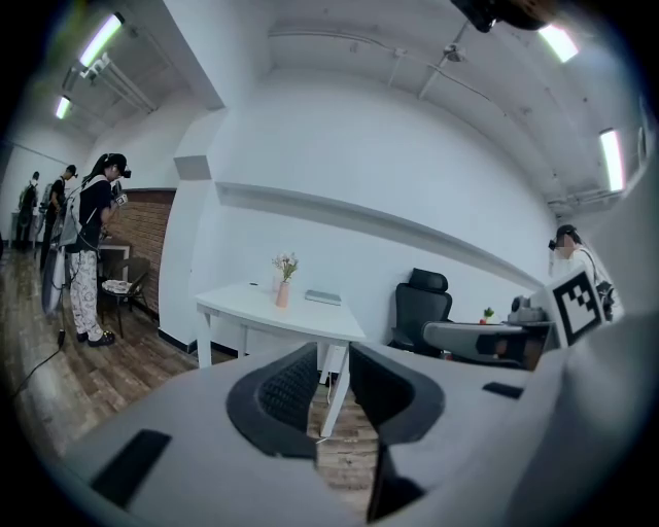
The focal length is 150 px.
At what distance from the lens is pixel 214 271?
1.168 meters

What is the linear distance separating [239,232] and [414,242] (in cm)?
148.9

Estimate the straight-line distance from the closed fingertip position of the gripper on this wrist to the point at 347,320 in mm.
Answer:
721

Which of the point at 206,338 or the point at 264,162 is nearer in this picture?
the point at 206,338

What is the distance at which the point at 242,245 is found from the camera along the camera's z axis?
117.9 centimetres

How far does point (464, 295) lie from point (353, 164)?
64.10 inches

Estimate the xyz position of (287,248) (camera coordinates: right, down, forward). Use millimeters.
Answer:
(-341, -114, 1196)

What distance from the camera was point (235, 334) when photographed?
3.860 feet

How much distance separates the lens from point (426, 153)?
1.084 metres

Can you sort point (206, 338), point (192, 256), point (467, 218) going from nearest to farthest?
point (206, 338), point (192, 256), point (467, 218)

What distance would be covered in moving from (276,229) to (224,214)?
1.669 feet

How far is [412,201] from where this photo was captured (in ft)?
3.546

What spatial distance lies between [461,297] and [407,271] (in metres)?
0.729

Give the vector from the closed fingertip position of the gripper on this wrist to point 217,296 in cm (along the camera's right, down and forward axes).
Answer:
(-56.9, 11.5, 55.3)

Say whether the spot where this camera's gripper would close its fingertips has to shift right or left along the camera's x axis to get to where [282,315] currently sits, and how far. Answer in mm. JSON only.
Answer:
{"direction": "left", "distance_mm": 225}

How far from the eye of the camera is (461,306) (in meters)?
1.278

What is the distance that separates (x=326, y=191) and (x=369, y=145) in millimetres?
553

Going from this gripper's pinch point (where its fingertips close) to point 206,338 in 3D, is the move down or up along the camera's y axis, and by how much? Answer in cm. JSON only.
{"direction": "down", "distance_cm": 33.1}

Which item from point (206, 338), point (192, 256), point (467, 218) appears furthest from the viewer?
point (467, 218)

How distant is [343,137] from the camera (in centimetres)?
104.9

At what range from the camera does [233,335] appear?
3.856 feet

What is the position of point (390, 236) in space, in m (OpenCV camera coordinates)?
(0.495, -0.223, 1.231)

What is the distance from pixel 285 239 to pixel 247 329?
0.839 metres

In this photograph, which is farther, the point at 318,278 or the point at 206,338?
the point at 318,278

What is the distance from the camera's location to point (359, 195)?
1.060 m

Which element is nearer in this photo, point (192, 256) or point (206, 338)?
point (206, 338)

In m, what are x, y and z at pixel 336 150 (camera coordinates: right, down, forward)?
(0.040, -0.869, 1.048)
